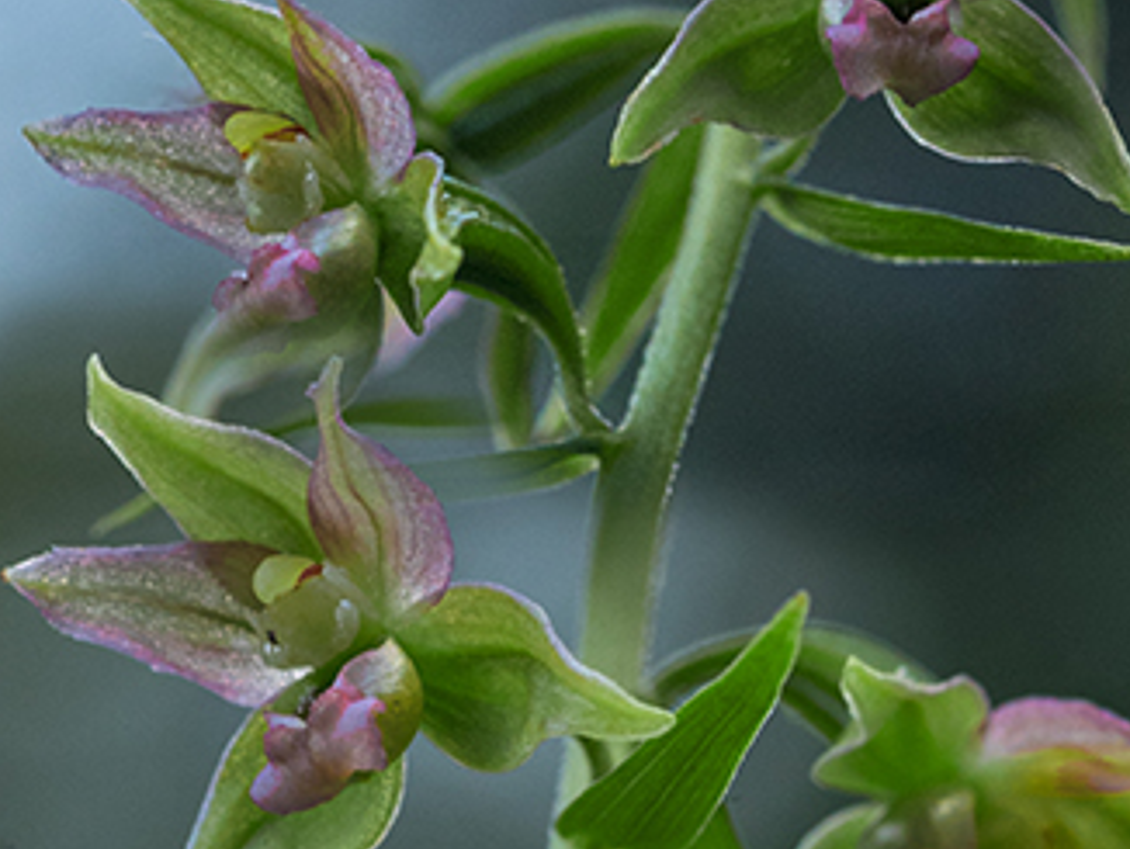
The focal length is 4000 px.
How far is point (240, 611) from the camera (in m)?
0.142
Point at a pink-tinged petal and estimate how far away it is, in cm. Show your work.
Pixel: (164, 611)
Endpoints: (15, 563), (289, 667)
Size in pixels = √((289 - 15)² + (667 - 563)²) = 293 px
Real size ≈ 1.0 cm
Distance from the camera = focal length · real size / size in pixels = 4000 · 1.0 / 293 = 13.7 cm
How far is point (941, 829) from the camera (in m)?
0.147
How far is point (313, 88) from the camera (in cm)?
14.7
